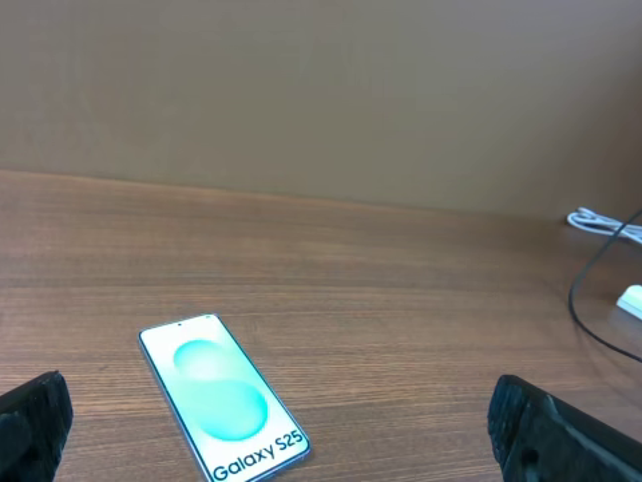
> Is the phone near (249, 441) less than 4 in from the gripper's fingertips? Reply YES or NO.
NO
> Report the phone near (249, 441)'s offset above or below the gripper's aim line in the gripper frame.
6.5 in down
